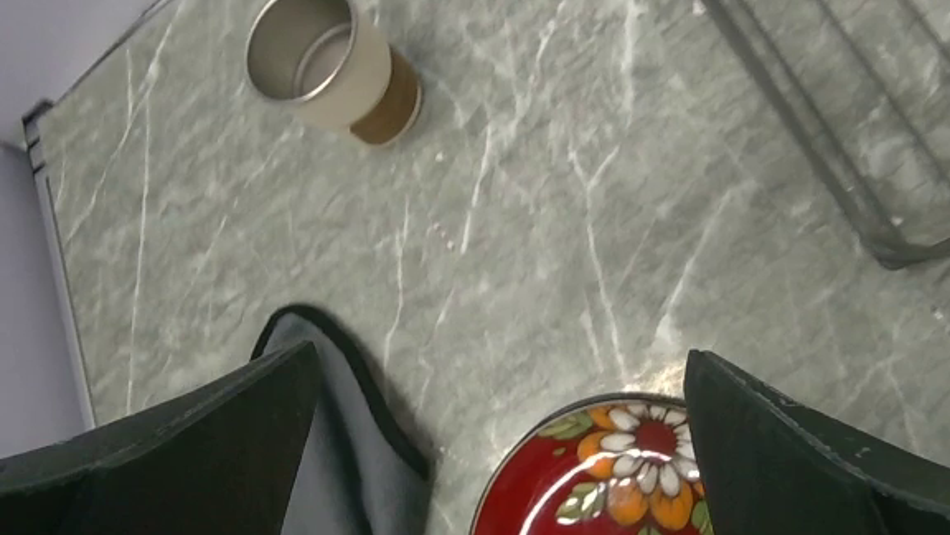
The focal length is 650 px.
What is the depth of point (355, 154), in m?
0.436
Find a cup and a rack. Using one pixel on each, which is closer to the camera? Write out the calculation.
Cup: pixel (357, 103), depth: about 37.2 cm
Rack: pixel (884, 9), depth: about 33.1 cm
Comparison: 33.1 < 37.2
Closer: rack
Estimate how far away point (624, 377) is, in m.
0.341
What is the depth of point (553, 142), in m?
0.384
